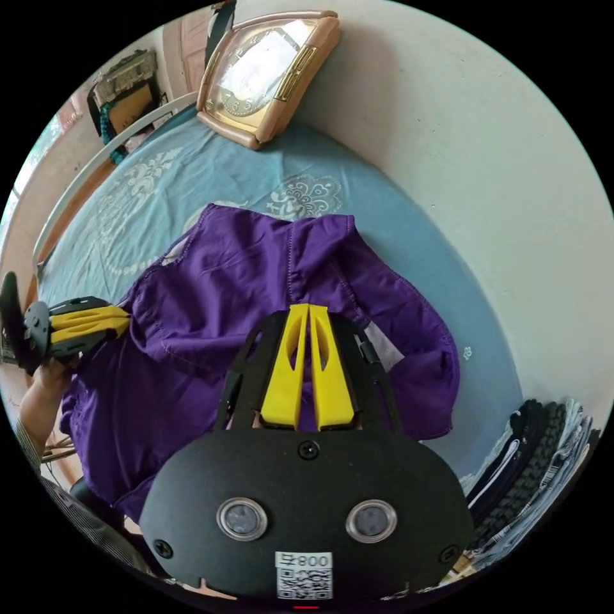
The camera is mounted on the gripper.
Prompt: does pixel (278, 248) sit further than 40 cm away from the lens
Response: No.

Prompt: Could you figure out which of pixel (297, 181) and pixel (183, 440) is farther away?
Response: Pixel (297, 181).

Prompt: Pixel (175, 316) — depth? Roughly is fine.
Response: 22 cm.

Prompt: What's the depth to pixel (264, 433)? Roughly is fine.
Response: 5 cm.

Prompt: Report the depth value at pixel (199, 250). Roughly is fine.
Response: 24 cm.

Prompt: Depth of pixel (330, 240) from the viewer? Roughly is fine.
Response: 22 cm.

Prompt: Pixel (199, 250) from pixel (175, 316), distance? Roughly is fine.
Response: 11 cm.

